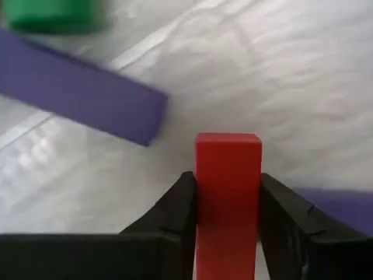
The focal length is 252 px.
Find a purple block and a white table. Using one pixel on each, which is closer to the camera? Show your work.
Purple block: pixel (69, 93), depth ≈ 10.0 cm
White table: pixel (317, 93), depth ≈ 12.1 cm
Depths: 10.0 < 12.1
Answer: purple block
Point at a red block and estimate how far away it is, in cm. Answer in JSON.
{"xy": [229, 195], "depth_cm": 9.0}
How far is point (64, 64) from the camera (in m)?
0.10
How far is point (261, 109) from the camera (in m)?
0.12
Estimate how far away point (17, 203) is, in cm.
12.5
